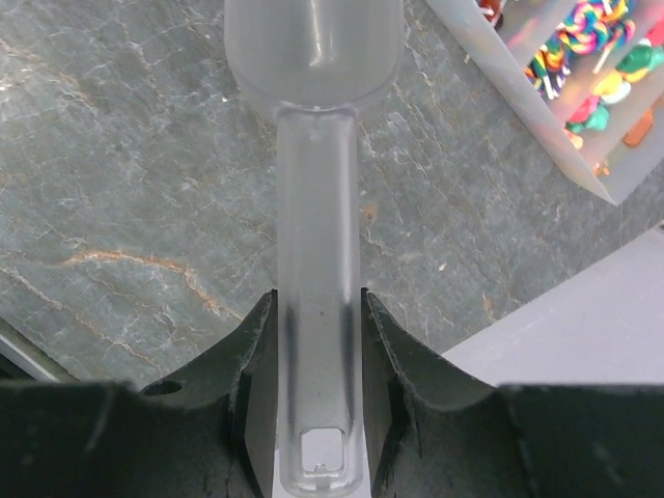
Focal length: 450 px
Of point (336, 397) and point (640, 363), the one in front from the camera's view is point (336, 397).
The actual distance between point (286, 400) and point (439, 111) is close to 0.283 m.
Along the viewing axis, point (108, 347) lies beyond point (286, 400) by 0.213 m.
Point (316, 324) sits 0.127 m from the camera.
